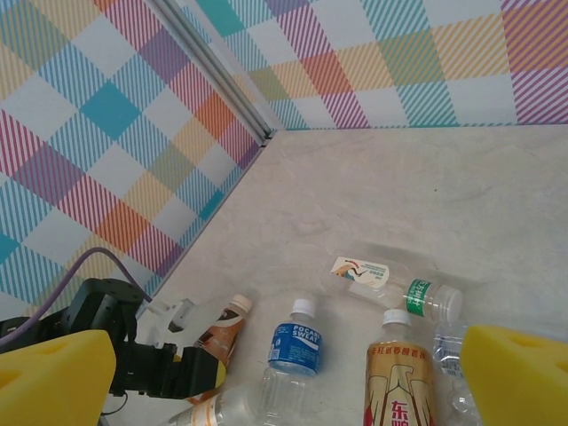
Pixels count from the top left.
To drop the white cap at (393, 315) out of the shot soonest, which way should the camera pan, left or right?

left

If the camera pans steadily, which direction, left or right, makes the white cap at (393, 315) drop out of view soonest?

left

